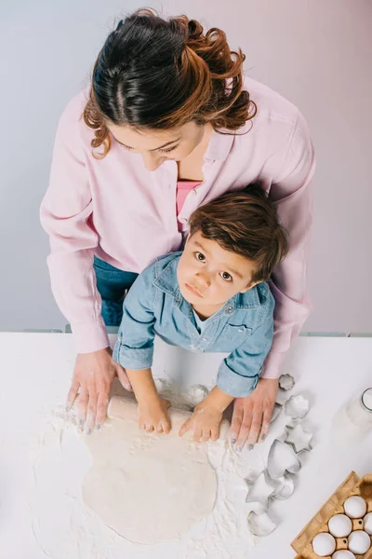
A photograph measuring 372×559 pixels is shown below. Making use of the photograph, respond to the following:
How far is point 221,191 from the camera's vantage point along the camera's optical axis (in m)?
0.85

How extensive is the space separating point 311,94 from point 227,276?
1.32m

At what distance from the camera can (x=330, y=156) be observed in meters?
1.91

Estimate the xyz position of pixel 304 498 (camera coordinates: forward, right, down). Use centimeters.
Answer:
(96, 20, 37)

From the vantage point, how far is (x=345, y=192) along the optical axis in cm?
189

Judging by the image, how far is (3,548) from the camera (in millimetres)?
899

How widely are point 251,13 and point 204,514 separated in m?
1.69

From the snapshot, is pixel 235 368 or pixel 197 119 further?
pixel 235 368

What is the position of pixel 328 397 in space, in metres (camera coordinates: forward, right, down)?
(1.05, 0.27, 0.22)

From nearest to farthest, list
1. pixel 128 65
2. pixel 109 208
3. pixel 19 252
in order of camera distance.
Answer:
1. pixel 128 65
2. pixel 109 208
3. pixel 19 252

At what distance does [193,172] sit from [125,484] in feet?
1.73

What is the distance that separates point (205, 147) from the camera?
805 mm

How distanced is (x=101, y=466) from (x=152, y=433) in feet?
0.34

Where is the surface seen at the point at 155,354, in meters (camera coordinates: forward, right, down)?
(1.05, -0.06, 0.14)

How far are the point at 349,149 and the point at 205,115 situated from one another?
1389 mm

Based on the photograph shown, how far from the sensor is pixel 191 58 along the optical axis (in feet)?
1.97

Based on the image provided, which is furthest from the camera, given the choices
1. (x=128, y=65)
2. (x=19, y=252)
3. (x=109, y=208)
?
(x=19, y=252)

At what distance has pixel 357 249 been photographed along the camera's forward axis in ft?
6.08

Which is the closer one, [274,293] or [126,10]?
[274,293]

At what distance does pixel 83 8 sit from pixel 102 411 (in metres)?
1.48

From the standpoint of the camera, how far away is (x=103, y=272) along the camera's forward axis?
113 centimetres

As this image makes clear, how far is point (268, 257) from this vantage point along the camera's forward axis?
850mm

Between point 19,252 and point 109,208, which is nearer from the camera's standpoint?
point 109,208
